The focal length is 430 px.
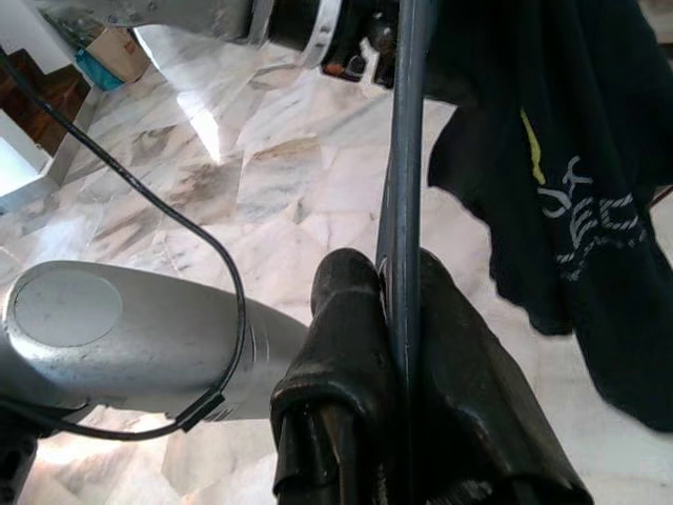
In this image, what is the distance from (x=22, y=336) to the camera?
217 millimetres

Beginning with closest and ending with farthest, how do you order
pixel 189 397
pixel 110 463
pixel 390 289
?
1. pixel 390 289
2. pixel 189 397
3. pixel 110 463

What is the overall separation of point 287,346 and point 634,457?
2.265ft

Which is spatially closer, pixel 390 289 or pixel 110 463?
pixel 390 289

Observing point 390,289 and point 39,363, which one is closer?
point 390,289

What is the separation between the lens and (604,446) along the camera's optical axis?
698 millimetres

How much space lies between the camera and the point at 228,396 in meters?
0.27

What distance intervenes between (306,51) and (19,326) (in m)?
0.21

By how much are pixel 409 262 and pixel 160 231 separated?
1.45 metres

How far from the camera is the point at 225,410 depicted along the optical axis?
0.28 meters

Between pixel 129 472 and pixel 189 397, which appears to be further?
pixel 129 472

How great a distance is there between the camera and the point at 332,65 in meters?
0.23

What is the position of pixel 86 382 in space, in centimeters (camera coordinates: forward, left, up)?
(23.0, 13.7, -7.3)

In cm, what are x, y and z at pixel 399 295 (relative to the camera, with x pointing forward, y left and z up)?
(6.5, -1.0, -0.7)

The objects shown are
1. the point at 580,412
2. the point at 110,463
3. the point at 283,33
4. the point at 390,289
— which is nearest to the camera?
the point at 390,289

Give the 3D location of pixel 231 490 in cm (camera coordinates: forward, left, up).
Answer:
(83.5, 20.8, -48.3)

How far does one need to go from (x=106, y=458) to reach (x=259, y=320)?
882 mm

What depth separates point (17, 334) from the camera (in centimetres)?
21.7

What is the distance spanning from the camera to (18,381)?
0.726 feet

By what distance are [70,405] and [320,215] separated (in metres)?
0.94

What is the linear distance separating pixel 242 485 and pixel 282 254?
0.54m

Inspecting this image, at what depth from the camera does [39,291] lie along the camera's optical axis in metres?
0.23

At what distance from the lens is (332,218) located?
44.54 inches
